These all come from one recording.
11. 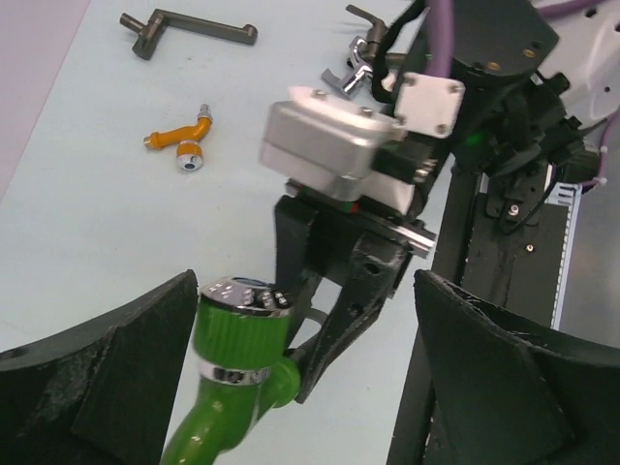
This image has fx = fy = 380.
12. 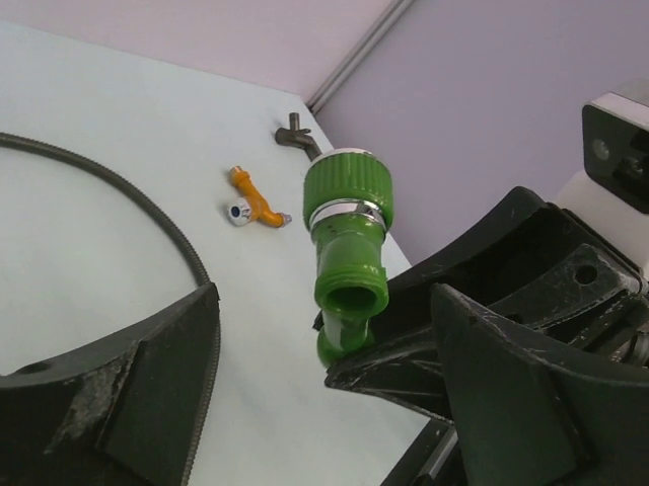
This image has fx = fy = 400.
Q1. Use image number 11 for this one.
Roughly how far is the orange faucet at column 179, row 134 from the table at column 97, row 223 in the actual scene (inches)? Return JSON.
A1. {"result_in": 7.6}

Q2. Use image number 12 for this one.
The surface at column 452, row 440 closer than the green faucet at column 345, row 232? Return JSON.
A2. {"result": false}

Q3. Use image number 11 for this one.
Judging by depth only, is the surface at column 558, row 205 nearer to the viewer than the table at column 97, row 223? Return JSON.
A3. {"result": true}

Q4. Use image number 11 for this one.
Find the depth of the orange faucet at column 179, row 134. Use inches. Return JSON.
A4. {"result_in": 23.3}

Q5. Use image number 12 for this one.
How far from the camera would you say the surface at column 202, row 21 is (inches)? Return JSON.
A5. {"result_in": 24.4}

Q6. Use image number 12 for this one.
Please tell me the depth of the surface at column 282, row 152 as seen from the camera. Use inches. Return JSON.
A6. {"result_in": 28.9}

